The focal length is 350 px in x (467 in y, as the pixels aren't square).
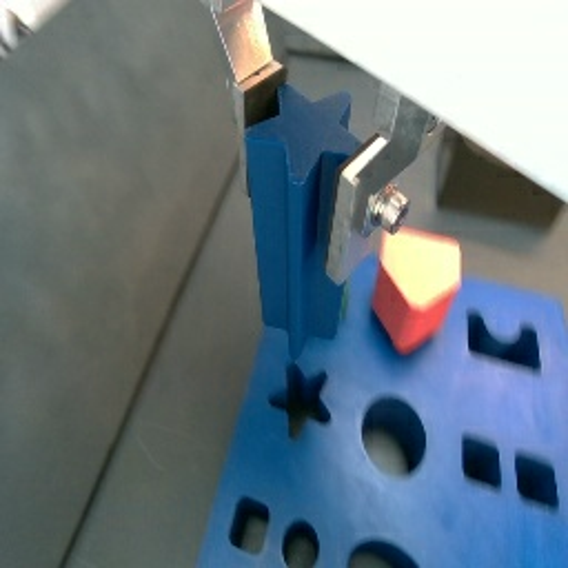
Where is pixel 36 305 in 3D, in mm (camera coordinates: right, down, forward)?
(-189, 11, 270)

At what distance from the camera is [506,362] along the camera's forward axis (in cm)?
29.6

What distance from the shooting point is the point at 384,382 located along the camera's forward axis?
0.836ft

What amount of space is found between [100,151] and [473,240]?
38.9 cm

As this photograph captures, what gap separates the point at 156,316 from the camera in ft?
1.11

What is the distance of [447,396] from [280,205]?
18.5 cm

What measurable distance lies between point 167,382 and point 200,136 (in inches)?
8.80

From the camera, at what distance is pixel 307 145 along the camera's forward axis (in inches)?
4.93

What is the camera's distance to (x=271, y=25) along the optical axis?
0.56m

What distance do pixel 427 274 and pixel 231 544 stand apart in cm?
18.3

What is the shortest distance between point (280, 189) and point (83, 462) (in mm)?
249

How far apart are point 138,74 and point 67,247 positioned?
0.17m

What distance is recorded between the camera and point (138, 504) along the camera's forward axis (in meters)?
0.27

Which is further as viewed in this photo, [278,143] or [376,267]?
[376,267]

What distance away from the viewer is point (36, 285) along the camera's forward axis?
0.27 meters

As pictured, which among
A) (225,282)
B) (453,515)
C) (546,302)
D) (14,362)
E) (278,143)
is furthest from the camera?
(225,282)

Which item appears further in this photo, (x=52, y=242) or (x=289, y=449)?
(x=52, y=242)

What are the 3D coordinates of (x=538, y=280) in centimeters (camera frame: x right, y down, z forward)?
(26.3, -0.4, 34.7)

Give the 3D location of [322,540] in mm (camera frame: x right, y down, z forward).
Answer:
(28, 116, 211)

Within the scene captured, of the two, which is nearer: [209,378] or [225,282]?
[209,378]

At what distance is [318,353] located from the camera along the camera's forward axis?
0.883 feet

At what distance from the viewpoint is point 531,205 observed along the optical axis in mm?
365

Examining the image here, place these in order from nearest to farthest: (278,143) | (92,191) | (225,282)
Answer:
(278,143) < (92,191) < (225,282)
